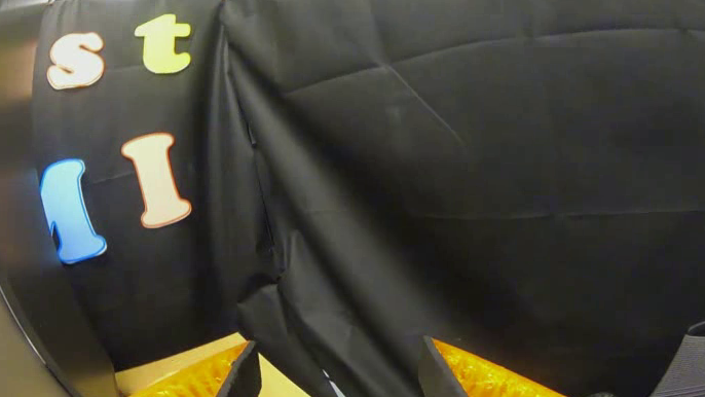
1. Point (251, 170) is how far from the camera? (Unit: inches) Roughly is fine.
40
2. Point (417, 278): more than 60 inches from the lens or not? Return a boolean.
false
3. I need to know which is nearer the camera, point (366, 305) or point (217, 59).
point (366, 305)
4. How far is point (346, 349) from point (417, 278)? (Unit: inches) Roughly is fine.
15
5. Quick one: depth of point (252, 243)? (Unit: inches) Roughly is fine.
40
6. From this vantage point, how far off is point (149, 310)? (Unit: inches) Roughly is fine.
31
7. In this picture, how far from the camera is point (346, 349)? (Unit: inches) Roughly is fine.
34
